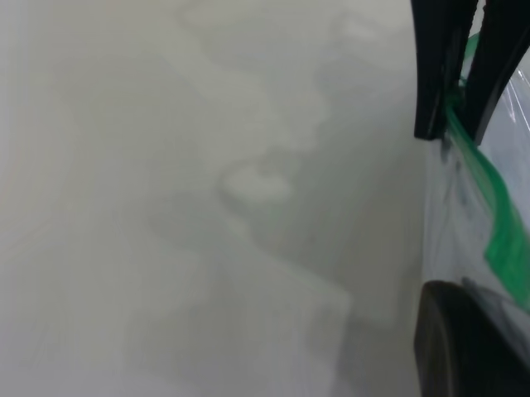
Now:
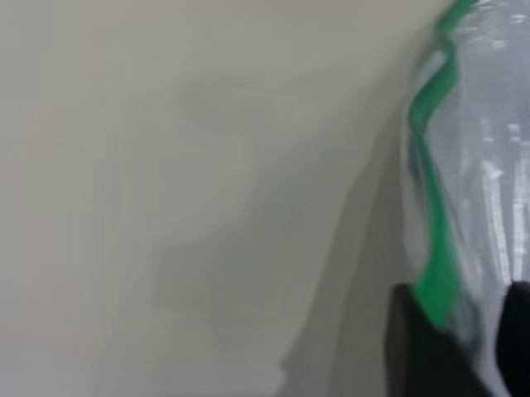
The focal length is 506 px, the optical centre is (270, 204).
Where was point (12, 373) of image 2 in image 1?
out of view
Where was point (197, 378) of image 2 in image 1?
out of view
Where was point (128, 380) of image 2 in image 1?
out of view
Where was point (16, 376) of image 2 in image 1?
out of view
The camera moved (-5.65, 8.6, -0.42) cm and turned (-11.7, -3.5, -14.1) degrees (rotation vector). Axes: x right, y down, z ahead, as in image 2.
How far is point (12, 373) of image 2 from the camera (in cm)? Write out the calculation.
Match in image 1: out of view, so can't triangulate
Depth ≈ 21.7 cm
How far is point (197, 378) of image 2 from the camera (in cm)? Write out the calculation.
Match in image 1: out of view, so can't triangulate
Depth ≈ 21.9 cm
